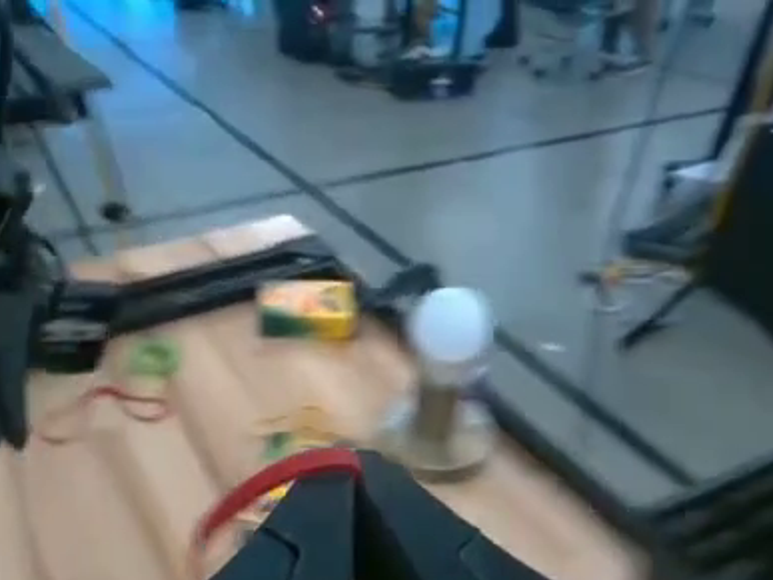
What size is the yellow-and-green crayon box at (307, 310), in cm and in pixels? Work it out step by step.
True span ~ 10.4 cm
Edges: (258, 310), (356, 310)
Apparent span = 356 - 258 = 98 px
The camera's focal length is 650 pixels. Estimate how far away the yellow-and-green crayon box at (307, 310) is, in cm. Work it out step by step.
Depth = focal length * true span / apparent span = 650 * 10.4 / 98 = 69.0 cm
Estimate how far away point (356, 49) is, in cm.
482.6
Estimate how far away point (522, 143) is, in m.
3.73
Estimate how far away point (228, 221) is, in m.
2.91
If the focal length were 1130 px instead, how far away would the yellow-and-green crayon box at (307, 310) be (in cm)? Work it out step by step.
Depth = focal length * true span / apparent span = 1130 * 10.4 / 98 = 119.9 cm
